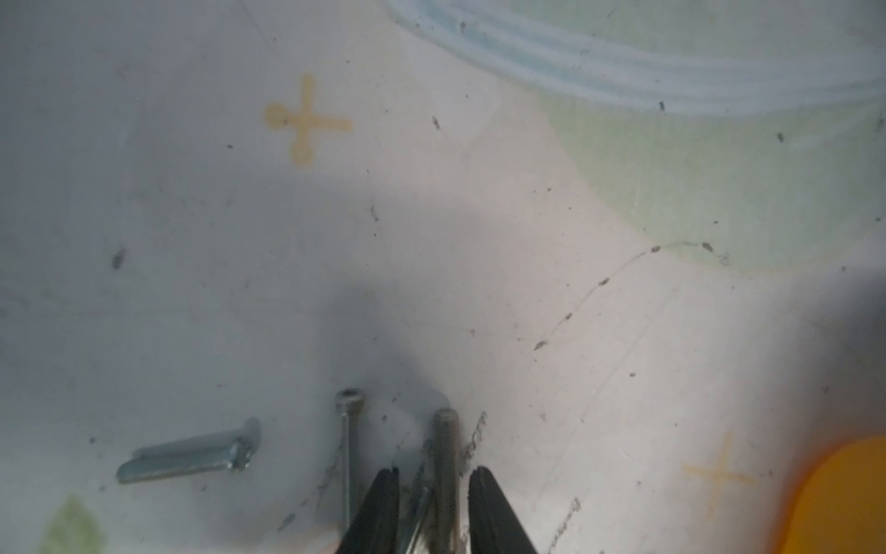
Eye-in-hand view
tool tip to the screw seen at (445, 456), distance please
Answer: It's 0.6 centimetres.
